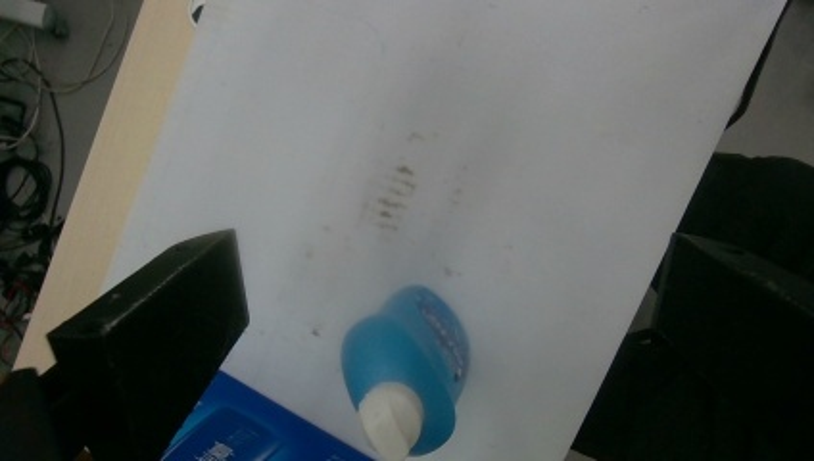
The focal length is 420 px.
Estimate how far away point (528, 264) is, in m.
0.375
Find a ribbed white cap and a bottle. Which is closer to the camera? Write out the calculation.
Ribbed white cap: pixel (390, 408), depth ~ 20.2 cm
Bottle: pixel (406, 348), depth ~ 23.6 cm
Compare the depths: 20.2 < 23.6
Closer to the camera: ribbed white cap
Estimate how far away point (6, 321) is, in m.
1.384
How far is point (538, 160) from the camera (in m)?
0.373
